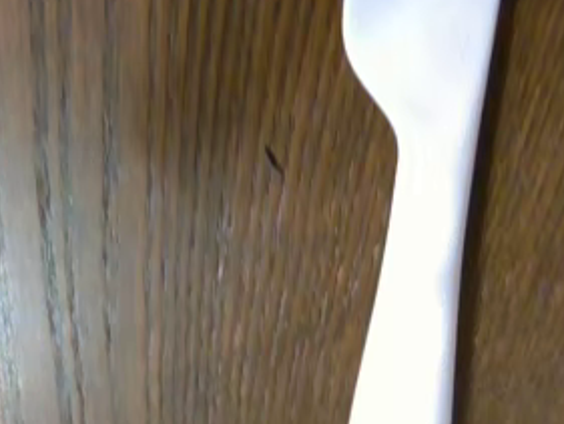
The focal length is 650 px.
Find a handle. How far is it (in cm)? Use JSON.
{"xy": [400, 412], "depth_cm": 13.8}
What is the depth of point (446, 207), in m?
0.110
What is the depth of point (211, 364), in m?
0.137
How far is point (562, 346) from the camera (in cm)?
13.2
